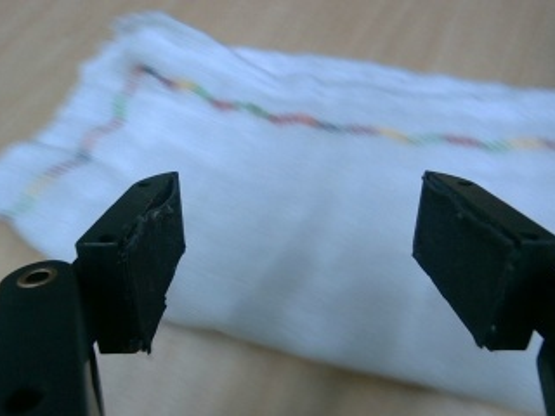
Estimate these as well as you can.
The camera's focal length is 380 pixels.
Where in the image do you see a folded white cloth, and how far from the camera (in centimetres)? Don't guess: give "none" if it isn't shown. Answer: [325, 234], 15 cm
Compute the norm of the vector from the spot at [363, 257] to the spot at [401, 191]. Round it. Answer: 3 cm
